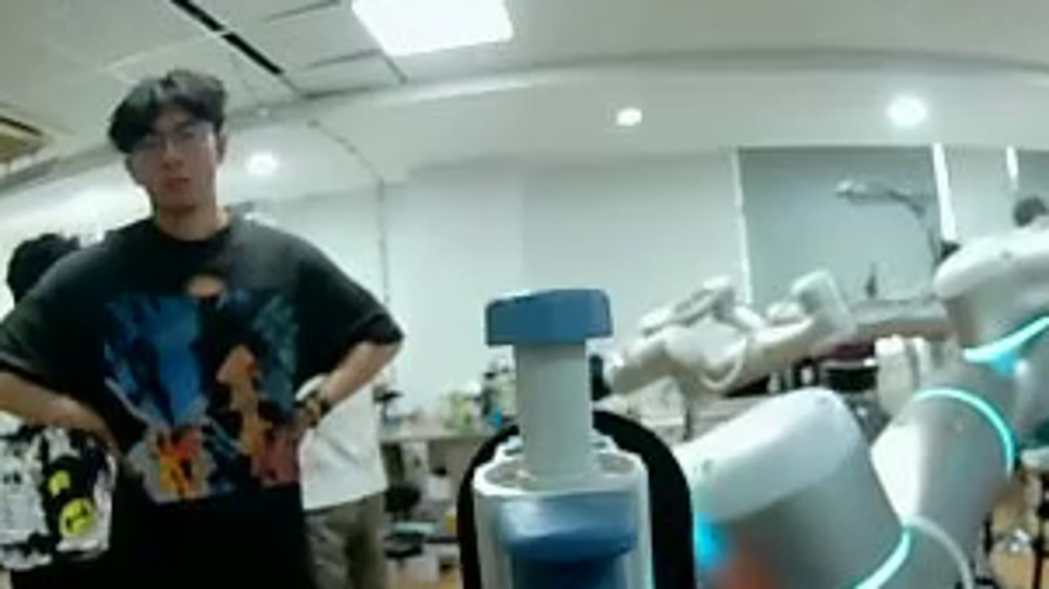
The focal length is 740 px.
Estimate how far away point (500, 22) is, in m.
2.952
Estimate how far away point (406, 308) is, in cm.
524.1
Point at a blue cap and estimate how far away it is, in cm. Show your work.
Position in the image: (566, 311)
Opposite edges: (486, 317), (608, 317)
Size in the image = 608 − 486 = 122 px
Real size ≈ 1.7 cm
Depth = focal length × real size ÷ size in the image = 740 × 1.7 ÷ 122 = 10.3 cm
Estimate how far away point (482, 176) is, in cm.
517.5
